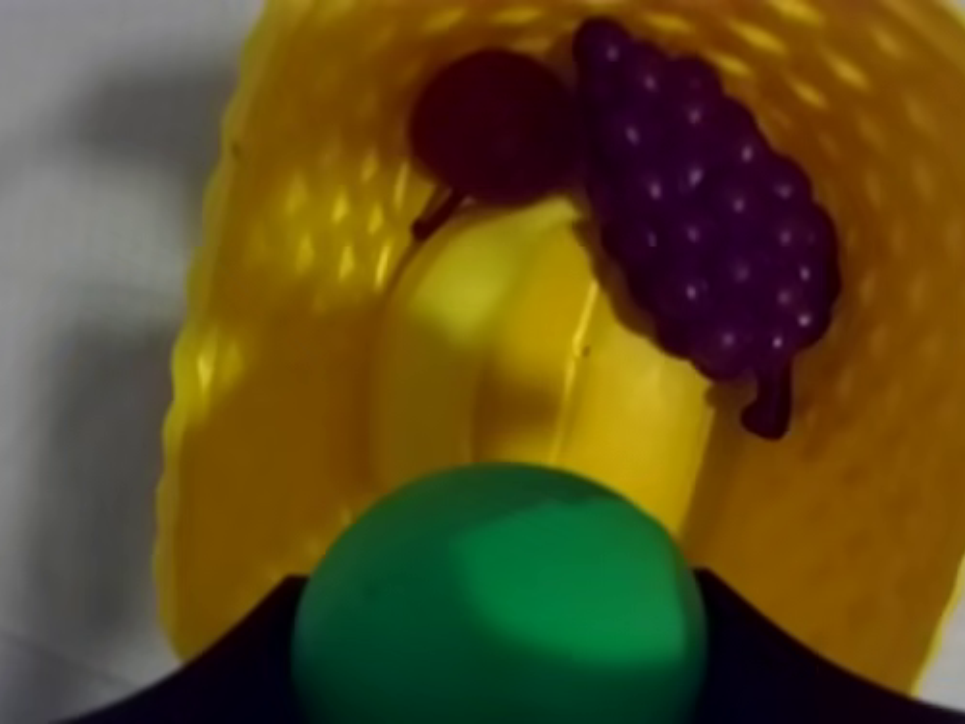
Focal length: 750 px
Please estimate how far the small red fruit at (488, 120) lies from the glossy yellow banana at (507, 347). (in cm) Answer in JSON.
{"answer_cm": 7}
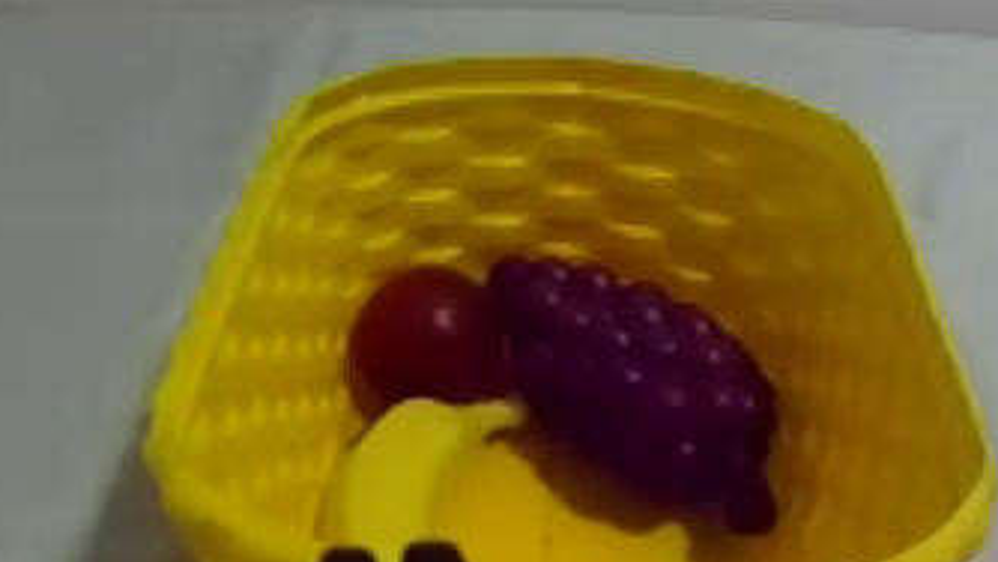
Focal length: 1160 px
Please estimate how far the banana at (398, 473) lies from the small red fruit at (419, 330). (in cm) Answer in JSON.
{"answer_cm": 6}
